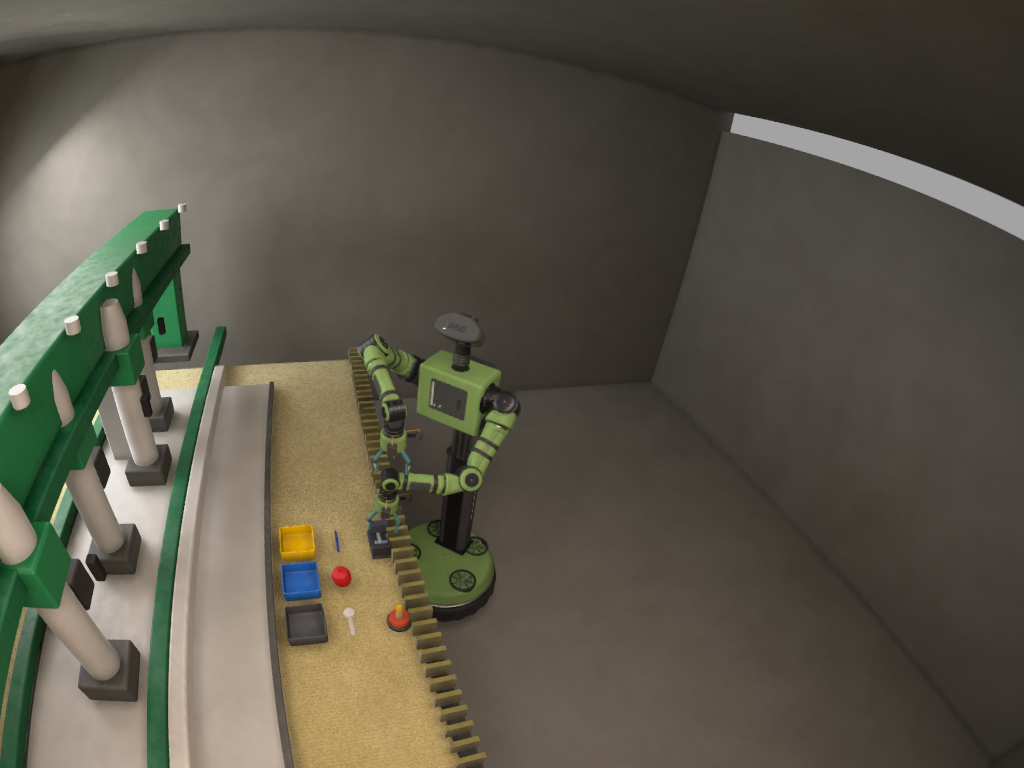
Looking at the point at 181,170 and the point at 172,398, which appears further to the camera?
the point at 181,170

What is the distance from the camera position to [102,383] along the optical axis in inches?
49.61

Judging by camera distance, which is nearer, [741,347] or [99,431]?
[99,431]

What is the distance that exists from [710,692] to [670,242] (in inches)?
140.70

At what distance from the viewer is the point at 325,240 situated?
125.27 inches

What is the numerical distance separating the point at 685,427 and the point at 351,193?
11.216 ft

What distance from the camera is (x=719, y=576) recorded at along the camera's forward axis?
9.535 ft

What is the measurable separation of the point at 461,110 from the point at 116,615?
3344 millimetres

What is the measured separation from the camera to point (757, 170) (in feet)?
11.478

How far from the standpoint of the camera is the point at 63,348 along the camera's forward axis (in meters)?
1.054

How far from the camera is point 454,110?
118.61 inches

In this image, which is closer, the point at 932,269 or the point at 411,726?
the point at 411,726

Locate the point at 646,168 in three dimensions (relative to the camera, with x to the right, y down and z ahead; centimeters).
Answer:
(109.7, -175.8, 374.5)

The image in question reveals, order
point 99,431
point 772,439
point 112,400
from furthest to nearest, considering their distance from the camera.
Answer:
point 772,439
point 99,431
point 112,400

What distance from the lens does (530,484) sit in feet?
11.314

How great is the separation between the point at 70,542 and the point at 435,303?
9.611 feet

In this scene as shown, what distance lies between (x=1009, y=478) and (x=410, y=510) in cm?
369.2

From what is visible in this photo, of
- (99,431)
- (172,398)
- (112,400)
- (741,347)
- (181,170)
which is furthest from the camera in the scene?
(741,347)

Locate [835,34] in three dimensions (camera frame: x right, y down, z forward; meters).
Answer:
(0.864, -0.934, 0.914)

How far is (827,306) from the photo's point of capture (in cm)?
306.8

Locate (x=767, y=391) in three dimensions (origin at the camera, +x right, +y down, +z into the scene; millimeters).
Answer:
(2039, 60, 3658)

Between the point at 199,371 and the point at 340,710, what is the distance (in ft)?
6.957

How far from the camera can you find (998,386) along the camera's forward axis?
190.5cm
